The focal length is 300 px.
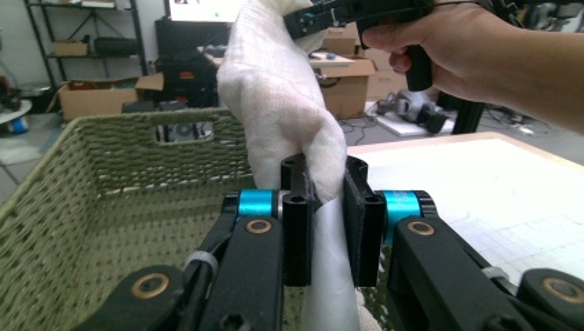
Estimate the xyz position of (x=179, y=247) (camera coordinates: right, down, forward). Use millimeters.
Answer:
(-128, 96, 342)

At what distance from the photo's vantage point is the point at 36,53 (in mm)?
2467

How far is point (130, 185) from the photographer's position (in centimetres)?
42.9

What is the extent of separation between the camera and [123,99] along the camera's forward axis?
224.8cm

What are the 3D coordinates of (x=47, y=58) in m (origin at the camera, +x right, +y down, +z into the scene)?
(-1.998, -0.867, 2.428)

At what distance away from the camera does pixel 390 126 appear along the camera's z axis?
250.4cm

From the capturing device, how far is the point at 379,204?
0.256 feet

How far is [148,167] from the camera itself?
1.408 feet

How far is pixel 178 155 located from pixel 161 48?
8.605 ft

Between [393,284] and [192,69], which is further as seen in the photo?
[192,69]

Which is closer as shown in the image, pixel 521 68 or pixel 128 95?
pixel 521 68

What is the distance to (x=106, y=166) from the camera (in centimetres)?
40.5

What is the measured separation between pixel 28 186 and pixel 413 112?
2.616 meters

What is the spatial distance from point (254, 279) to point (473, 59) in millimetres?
256

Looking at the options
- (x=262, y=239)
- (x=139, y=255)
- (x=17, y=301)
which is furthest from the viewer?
(x=139, y=255)

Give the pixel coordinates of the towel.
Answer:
[283,104]

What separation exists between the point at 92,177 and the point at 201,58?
93.14 inches

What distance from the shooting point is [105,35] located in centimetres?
265.3
